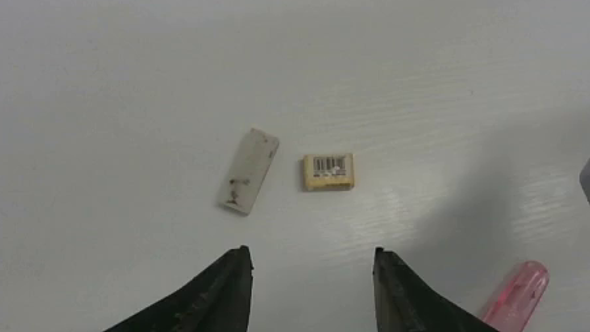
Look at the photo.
Would the robot find the paler block at (246,170) narrow enough for its fingers, which open to 1.7 inches? Answer yes or no. Answer: Yes.
Is the beige block at (329,170) thinner than 2 inches across? Answer yes or no. Answer: Yes.
